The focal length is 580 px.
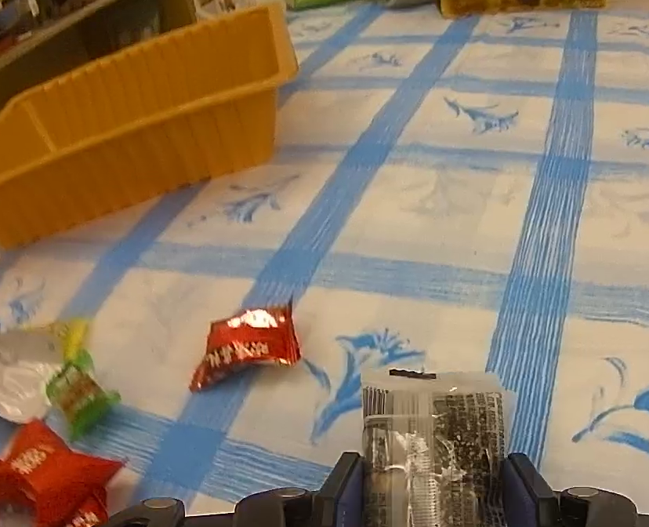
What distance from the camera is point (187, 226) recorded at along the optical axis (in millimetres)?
353

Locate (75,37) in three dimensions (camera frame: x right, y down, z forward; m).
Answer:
(-0.688, -0.610, 1.398)

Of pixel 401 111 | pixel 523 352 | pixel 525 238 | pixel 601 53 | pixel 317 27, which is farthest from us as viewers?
pixel 317 27

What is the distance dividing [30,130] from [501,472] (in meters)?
0.519

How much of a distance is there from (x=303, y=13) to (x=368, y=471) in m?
0.669

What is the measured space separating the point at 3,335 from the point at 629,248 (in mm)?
320

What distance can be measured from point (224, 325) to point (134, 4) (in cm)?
126.8

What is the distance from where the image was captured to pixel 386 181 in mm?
340

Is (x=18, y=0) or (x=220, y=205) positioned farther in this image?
(x=18, y=0)

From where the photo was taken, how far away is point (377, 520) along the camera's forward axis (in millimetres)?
126

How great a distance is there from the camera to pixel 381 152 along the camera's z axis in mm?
367

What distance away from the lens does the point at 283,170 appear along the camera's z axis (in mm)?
378

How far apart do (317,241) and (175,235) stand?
9.6 centimetres

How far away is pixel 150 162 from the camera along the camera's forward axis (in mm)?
370

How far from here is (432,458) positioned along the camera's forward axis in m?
0.133

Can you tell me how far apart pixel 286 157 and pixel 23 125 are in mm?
282

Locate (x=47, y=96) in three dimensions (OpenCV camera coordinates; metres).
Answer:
(-0.268, -0.161, 0.499)

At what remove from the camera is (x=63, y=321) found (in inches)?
11.80

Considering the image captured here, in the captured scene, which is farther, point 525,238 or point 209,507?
point 525,238

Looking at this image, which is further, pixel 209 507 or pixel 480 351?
pixel 480 351

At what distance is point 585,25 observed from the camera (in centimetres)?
50.6

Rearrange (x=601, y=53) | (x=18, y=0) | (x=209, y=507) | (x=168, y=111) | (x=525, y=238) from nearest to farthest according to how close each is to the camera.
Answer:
(x=209, y=507)
(x=525, y=238)
(x=168, y=111)
(x=601, y=53)
(x=18, y=0)

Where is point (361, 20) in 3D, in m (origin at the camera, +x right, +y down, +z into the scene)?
(0.033, -0.273, 0.619)
